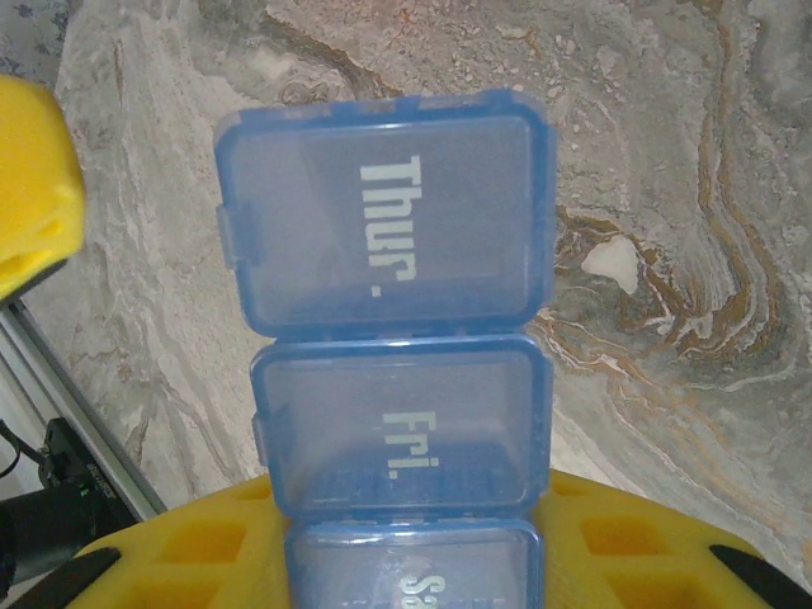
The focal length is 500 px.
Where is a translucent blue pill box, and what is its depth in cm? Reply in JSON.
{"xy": [373, 218], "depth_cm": 6.0}
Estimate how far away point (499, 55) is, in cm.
20.8
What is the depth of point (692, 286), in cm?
16.9
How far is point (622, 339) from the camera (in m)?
0.181
